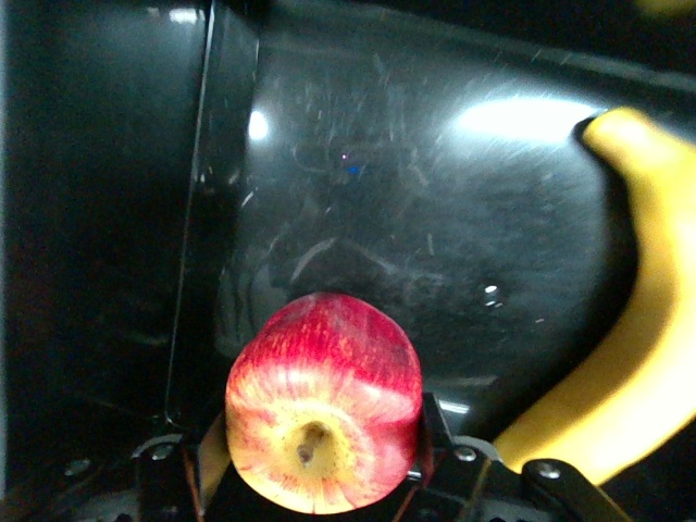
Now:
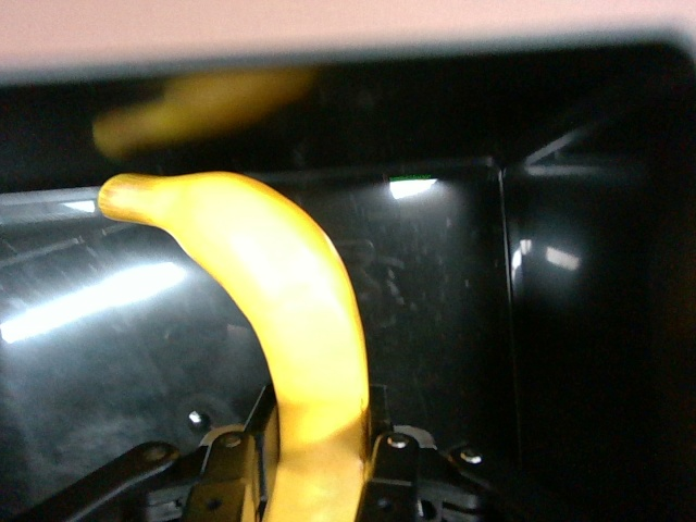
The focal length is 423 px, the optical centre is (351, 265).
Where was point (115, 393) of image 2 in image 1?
[428, 244]
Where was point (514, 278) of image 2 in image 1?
out of view
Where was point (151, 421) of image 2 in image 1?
[447, 279]
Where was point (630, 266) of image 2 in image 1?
out of view
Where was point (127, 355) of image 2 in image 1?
[452, 212]
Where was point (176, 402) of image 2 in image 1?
[478, 271]
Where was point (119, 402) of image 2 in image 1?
[427, 254]
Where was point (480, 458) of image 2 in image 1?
on the gripper
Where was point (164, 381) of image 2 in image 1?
[476, 248]
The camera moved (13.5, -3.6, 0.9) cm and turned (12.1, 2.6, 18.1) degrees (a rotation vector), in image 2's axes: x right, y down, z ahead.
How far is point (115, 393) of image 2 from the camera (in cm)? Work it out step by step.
Match in image 1: (428, 244)
Lens distortion: small
Without the rotation = (428, 244) rotated by (-12.1, -2.6, -18.1) degrees = (413, 312)
Disparity in x = 413 - 115 = 298 px
Pixels from centre = 413 - 351 = 62 px
Depth = (focal length × move right - pixels from centre × move ahead) / disparity = (423 × 13.5 - 62 × 0.9) / 298 = (5710.5 - 55.8) / 298 = 5654.7 / 298 = 19.0 cm
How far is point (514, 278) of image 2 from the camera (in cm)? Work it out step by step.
Match in image 1: out of view, so can't triangulate
Depth by eye ≈ 19.6 cm
